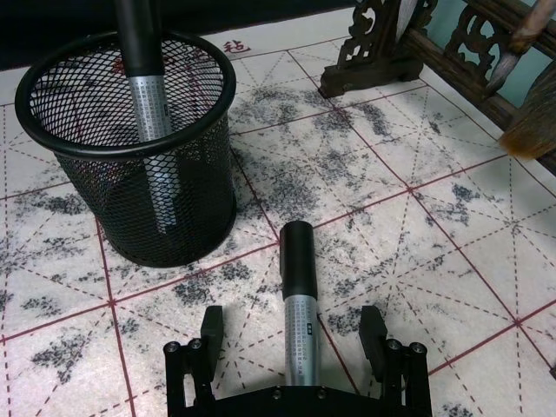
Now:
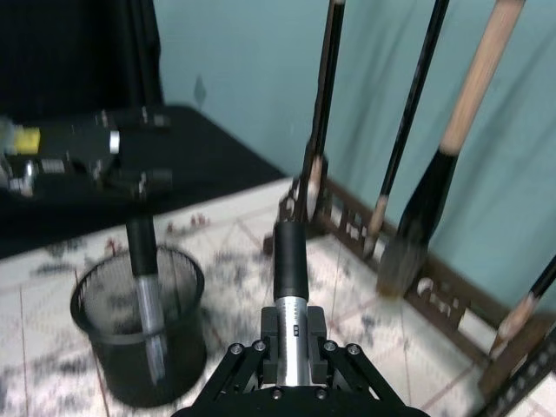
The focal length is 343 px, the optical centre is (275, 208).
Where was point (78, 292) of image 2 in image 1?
[33, 80]
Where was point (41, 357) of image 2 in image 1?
[25, 189]
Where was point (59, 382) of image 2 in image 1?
[47, 221]
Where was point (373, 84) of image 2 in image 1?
out of view
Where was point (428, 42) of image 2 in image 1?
out of view
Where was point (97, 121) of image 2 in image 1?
out of view
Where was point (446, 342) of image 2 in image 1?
out of view
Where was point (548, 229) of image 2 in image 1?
out of view
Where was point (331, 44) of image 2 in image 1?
out of view
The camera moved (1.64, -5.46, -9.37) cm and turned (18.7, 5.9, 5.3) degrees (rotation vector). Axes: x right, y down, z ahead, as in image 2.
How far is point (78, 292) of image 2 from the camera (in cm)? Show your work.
Same point in image 1: (33, 80)
Lens distortion: small
Corrected for the turn = (33, 80) rotated by (-18.7, -5.9, -5.3) degrees = (-14, 217)
Shift in x = -14 - 78 = -92 px
Pixels from centre = -14 - 275 = -289 px
Depth = (focal length * move right - pixels from centre * move ahead) / shift = (343 * 1.64 - (-289) * (-9.37)) / (-92) = (562.52 - 2707.93) / (-92) = -2145.41 / (-92) = 23.3 cm
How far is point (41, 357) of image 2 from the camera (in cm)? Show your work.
Same point in image 1: (25, 189)
Lens distortion: small
Corrected for the turn = (25, 189) rotated by (-18.7, -5.9, -5.3) degrees = (-44, 336)
Shift in x = -44 - 41 = -85 px
Pixels from centre = -44 - 275 = -319 px
Depth = (focal length * move right - pixels from centre * move ahead) / shift = (343 * 1.64 - (-319) * (-9.37)) / (-85) = (562.52 - 2989.03) / (-85) = -2426.51 / (-85) = 28.5 cm
